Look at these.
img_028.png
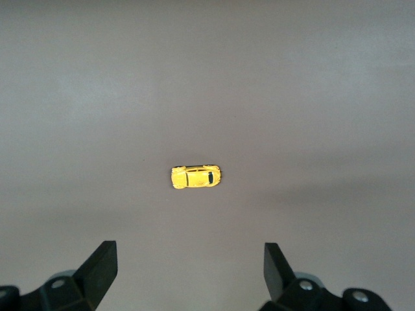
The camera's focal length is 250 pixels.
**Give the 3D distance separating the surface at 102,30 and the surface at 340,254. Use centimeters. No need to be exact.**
72

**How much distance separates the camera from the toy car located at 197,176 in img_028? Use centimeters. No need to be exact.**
52

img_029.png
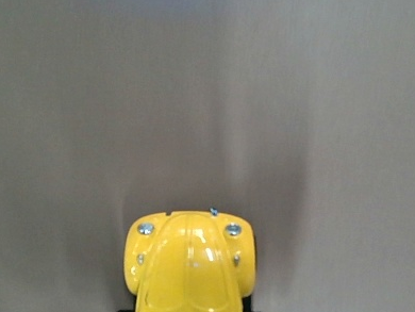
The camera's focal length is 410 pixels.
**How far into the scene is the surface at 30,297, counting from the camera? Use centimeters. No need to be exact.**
16

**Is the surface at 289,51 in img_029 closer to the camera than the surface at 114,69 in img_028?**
yes

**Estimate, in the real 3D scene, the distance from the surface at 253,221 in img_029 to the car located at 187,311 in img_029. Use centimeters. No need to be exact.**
4

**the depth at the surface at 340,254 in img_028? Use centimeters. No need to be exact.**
58

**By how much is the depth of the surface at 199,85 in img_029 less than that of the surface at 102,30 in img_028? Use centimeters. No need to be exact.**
36

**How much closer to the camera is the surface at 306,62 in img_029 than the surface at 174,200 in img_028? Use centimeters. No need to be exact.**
42

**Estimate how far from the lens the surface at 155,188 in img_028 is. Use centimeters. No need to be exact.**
57

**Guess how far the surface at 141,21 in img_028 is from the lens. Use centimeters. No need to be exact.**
50

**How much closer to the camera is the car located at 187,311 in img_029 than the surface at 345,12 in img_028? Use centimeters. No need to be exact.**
36

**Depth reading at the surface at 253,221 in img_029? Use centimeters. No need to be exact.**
15

